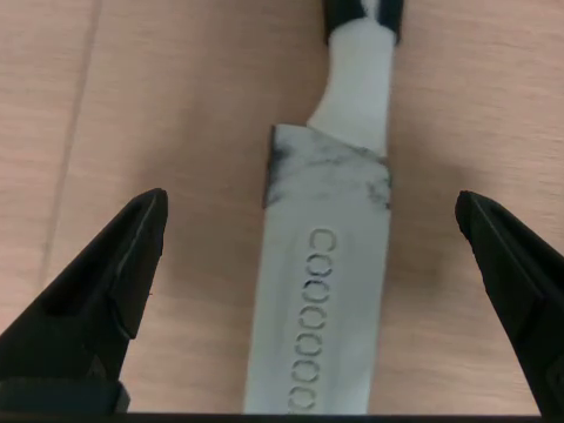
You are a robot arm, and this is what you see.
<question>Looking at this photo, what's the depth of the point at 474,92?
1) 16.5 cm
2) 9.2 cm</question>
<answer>1</answer>
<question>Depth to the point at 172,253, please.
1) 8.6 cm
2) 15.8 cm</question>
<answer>2</answer>
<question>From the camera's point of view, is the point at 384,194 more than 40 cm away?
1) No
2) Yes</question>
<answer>1</answer>
